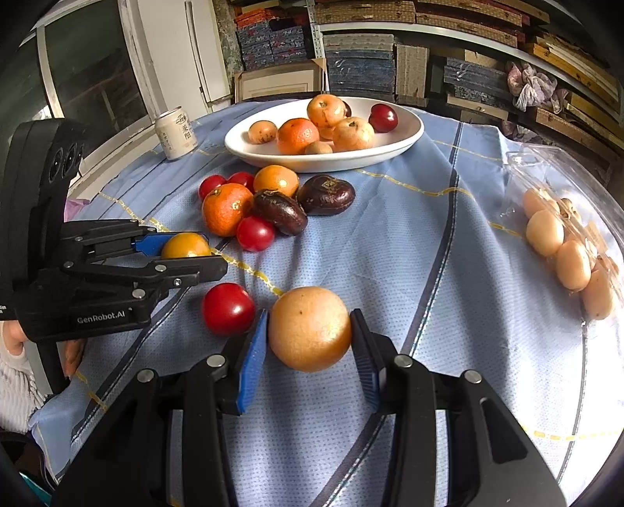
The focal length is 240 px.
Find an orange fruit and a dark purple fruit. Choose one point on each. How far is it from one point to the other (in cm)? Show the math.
Orange fruit: at (228, 203), depth ≈ 16.8 cm
Dark purple fruit: at (323, 194), depth ≈ 18.1 cm
Gap across the image ≈ 7.2 cm
Depth gap = 18.1 − 16.8 = 1.3 cm
Total distance = √(gap across the image² + depth gap²) = √(7.2² + 1.3²) = 7.3 cm
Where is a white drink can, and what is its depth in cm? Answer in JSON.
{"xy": [174, 131], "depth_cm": 31.6}
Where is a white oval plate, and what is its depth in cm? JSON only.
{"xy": [284, 111], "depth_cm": 34.6}
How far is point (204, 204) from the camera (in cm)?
17.5
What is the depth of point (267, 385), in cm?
11.1
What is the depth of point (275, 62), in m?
1.180
